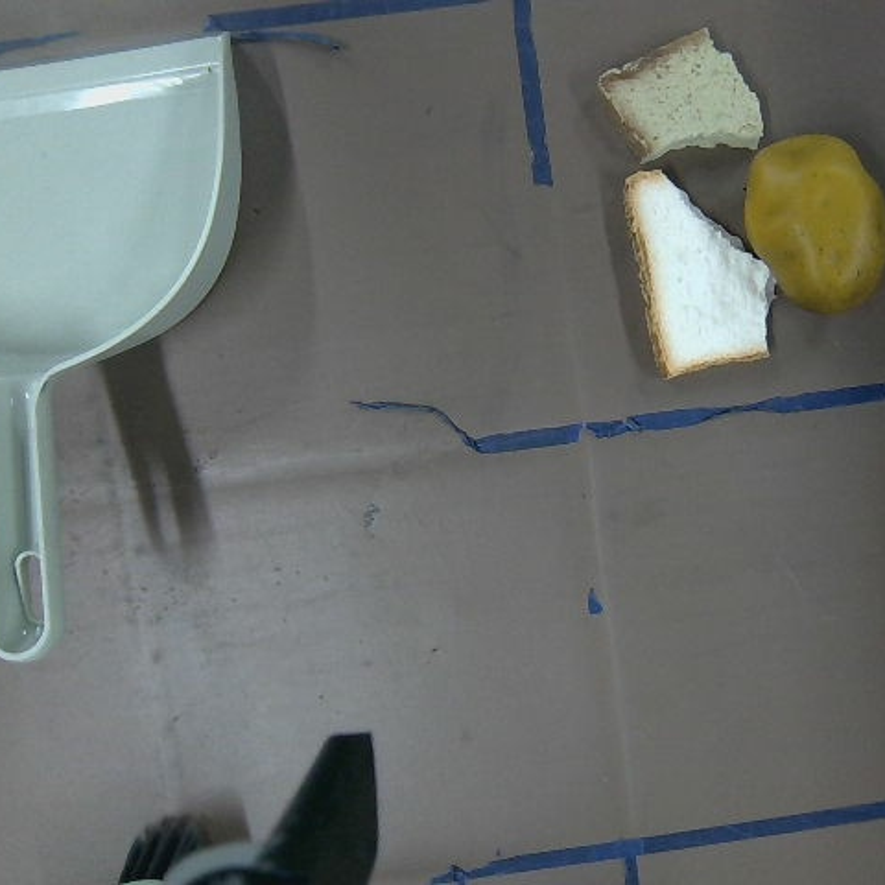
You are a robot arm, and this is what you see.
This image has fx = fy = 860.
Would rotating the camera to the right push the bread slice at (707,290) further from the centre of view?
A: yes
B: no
B
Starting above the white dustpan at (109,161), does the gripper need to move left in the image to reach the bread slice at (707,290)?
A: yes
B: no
B
